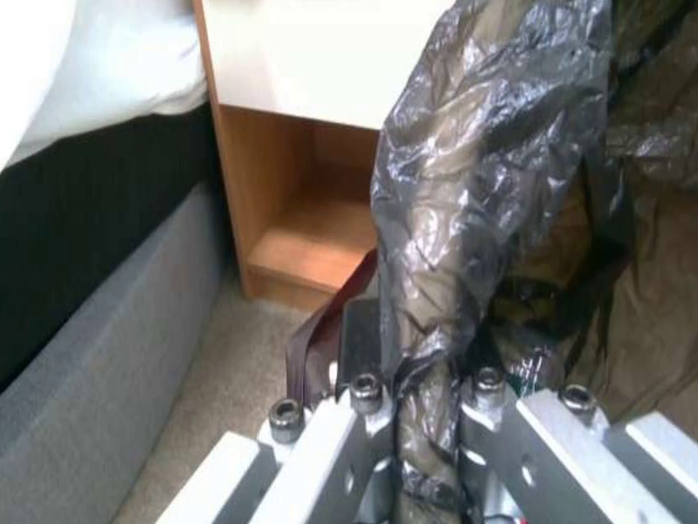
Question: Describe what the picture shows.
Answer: A gripper holds up a crinkled, translucent dark plastic bag in front of a wooden cabinet with a white front, beside a grey and black bed on a carpeted floor.

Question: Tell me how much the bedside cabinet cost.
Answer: Can't tell from the photo.

Question: Let me check the distance from the point at <70, 261> to the dark bag @ <478, 163>.
Answer: roughly 408 mm

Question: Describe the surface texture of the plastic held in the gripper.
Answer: Shiny, crinkled and see-through.

Question: When you look at this picture and think about how far things are from the camera, which would you say is nearer, the dark bag @ <478, 163> or the point at <101, 148>?
Answer: The nearer one is the dark bag @ <478, 163>.

